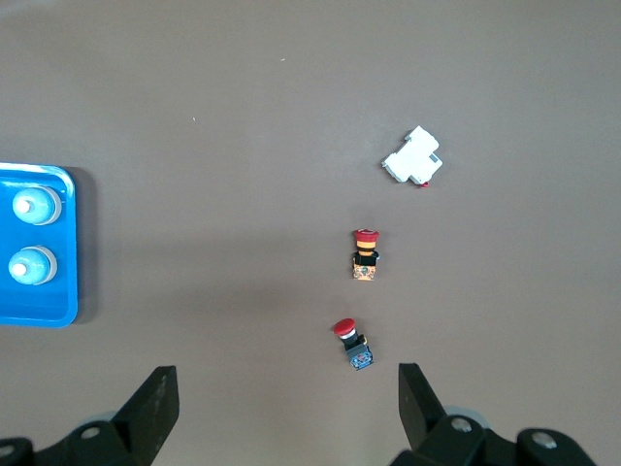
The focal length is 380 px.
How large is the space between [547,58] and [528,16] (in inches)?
2.71

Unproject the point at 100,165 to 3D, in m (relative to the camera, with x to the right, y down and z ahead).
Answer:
(-0.345, -0.112, 0.607)

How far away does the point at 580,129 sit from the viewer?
581 millimetres

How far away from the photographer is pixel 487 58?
1.872 feet

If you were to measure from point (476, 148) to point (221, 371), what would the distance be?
1.846 ft

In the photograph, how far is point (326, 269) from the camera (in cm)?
62.0

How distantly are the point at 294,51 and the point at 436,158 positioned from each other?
0.27 meters

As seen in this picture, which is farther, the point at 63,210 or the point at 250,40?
the point at 63,210

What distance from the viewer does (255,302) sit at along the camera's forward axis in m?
0.63

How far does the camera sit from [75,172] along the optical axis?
0.61m

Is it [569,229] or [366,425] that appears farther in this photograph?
[366,425]

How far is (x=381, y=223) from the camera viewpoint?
608mm

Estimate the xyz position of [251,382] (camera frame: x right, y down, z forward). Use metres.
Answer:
(-0.106, 0.258, 0.651)

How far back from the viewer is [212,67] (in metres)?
0.58

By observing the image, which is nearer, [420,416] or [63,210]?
[420,416]

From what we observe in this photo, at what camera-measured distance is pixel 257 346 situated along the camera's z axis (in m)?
0.64

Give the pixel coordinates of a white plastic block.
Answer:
(414, 157)

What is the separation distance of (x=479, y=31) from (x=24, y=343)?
91.2 cm
